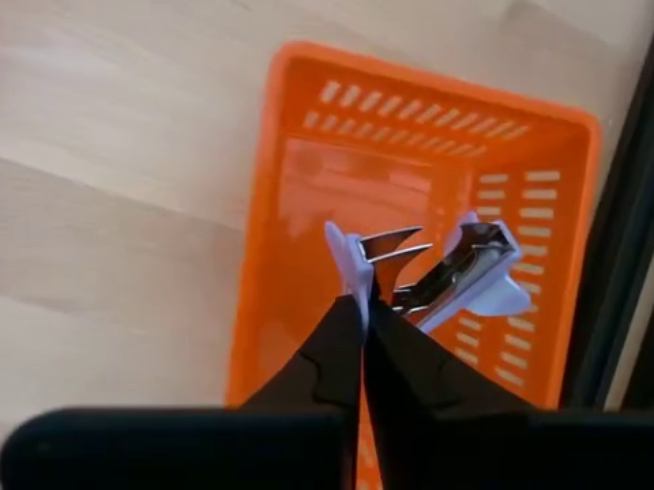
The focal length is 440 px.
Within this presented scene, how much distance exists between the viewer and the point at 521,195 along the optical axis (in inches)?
6.85

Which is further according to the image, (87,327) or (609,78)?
(609,78)

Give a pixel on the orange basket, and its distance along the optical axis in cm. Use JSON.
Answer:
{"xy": [297, 177], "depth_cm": 18.0}

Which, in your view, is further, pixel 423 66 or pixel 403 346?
pixel 423 66

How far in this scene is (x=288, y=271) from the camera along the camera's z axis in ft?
0.599

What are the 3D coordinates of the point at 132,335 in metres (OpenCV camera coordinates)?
(-0.076, 0.035, 0.171)

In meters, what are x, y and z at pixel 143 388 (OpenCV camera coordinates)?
(-0.073, 0.057, 0.174)

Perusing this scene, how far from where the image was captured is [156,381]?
17.5 centimetres

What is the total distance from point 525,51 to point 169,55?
157mm

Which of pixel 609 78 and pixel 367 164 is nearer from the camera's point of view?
pixel 367 164

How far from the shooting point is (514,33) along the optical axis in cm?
20.1

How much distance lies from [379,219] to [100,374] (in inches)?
5.04

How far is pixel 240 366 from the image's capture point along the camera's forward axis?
124 mm

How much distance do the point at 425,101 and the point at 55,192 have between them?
0.448 feet

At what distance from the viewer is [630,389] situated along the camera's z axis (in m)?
0.235

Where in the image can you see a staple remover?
[433,272]

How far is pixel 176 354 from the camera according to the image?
17.6 centimetres

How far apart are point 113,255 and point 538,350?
0.530ft

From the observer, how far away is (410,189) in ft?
0.633
